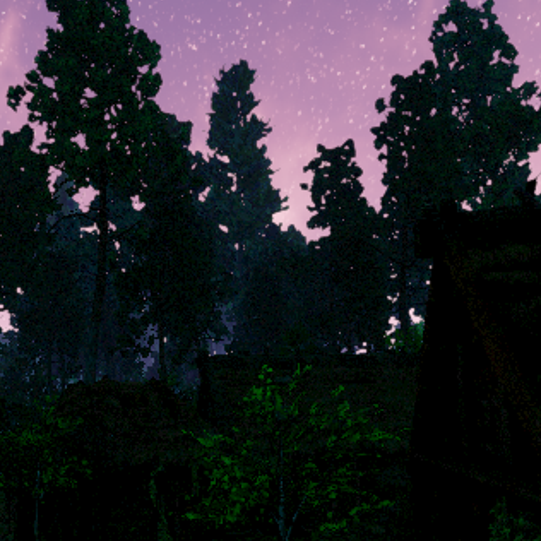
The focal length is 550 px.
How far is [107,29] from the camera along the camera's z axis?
61.6 metres

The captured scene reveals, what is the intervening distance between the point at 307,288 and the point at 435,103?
25762 mm

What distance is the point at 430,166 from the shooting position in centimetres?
6638

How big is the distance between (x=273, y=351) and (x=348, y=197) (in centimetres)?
2074

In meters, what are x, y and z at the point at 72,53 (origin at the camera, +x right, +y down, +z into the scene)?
(-20.93, -22.22, 59.38)

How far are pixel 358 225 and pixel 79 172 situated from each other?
102 feet

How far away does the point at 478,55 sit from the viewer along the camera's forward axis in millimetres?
75155

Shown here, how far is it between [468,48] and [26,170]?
55477 millimetres

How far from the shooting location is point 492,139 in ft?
231

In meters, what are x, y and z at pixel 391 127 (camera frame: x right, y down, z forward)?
(13.64, -16.14, 70.96)

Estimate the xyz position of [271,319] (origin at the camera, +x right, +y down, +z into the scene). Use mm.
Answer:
(-108, 6251, 67804)

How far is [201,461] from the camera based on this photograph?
11.2 m

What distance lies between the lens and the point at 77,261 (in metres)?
73.3

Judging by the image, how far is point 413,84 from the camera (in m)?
70.2

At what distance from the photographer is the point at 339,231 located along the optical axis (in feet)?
217

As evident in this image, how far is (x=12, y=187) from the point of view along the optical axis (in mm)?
62516
